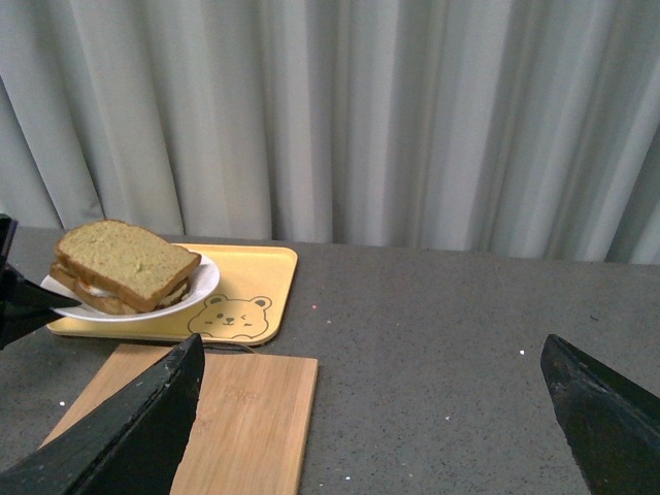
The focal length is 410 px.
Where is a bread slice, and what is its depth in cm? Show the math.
Pixel: (116, 257)
Endpoints: (59, 239), (171, 292)
Size in the image = sqrt((171 - 59)^2 + (292 - 239)^2) = 124 px
True size ≈ 14.5 cm
Distance = focal length * true size / size in the image = 410 * 14.5 / 124 = 47.9 cm
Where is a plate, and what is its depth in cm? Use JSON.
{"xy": [204, 277], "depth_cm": 53.0}
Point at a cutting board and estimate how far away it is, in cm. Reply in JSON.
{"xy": [249, 435], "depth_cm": 37.3}
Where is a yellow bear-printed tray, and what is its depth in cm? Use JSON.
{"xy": [241, 311], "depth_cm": 56.3}
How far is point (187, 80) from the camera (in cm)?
61.4
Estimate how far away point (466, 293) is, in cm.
60.6
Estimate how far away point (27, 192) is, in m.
0.74
